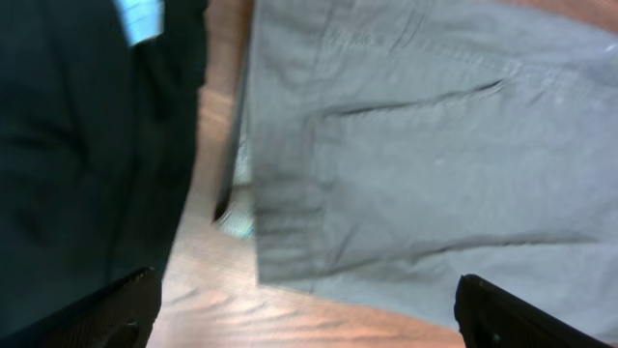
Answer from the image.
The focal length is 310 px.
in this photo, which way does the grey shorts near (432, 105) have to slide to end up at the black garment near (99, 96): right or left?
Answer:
left
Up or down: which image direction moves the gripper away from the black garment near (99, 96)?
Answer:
down
